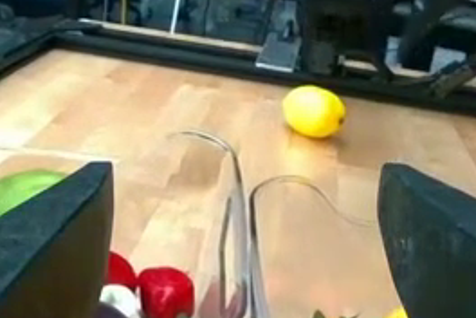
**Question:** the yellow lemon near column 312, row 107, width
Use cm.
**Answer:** 6.2 cm

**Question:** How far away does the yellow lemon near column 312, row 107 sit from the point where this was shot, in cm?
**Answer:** 58.4 cm

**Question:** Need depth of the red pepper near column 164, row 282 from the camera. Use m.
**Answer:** 0.322 m

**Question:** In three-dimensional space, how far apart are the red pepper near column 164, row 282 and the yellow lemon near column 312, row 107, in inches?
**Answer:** 12.0 in

